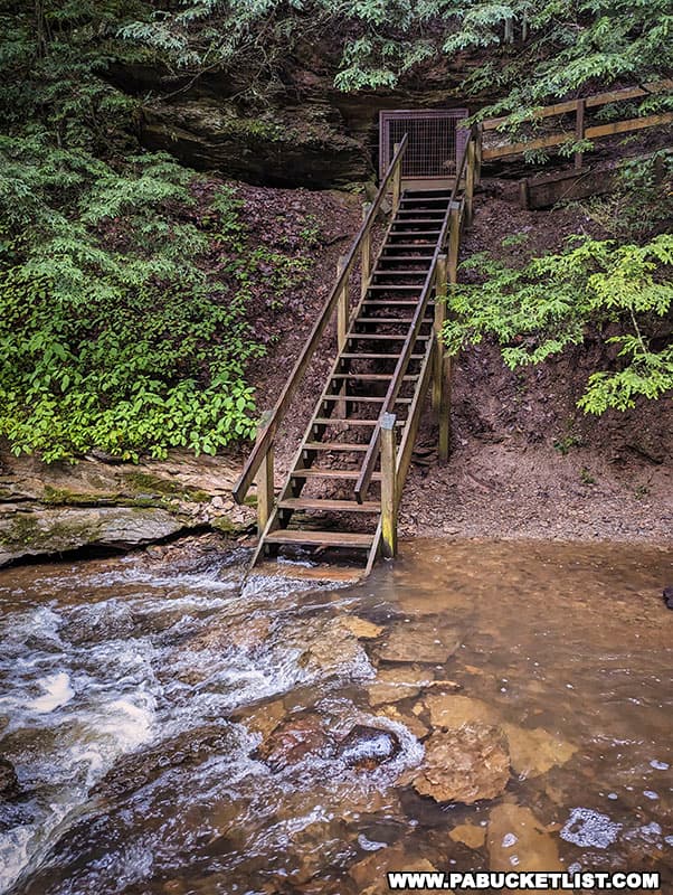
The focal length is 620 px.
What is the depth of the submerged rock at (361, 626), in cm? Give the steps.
Opposite edges: (341, 618), (380, 635)
Real size ≈ 34.4 cm
Apparent size = √((380 - 341)² + (635 - 618)²) = 43 px
Distance = focal length × real size / apparent size = 620 × 34.4 / 43 = 496.0 cm
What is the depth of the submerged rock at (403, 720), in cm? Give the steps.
Opposite edges: (380, 707), (426, 736)
Real size ≈ 32.6 cm
Apparent size = √((426 - 380)² + (736 - 707)²) = 54 px
Distance = focal length × real size / apparent size = 620 × 32.6 / 54 = 374.3 cm
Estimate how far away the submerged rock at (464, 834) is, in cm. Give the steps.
Opposite edges: (448, 835), (485, 835)
Real size ≈ 17.1 cm
Apparent size = 485 - 448 = 37 px
Distance = focal length × real size / apparent size = 620 × 17.1 / 37 = 286.5 cm
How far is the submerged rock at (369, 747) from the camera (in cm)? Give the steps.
Opposite edges: (338, 747), (400, 747)
Real size ≈ 35.4 cm
Apparent size = 400 - 338 = 62 px
Distance = focal length × real size / apparent size = 620 × 35.4 / 62 = 354.0 cm
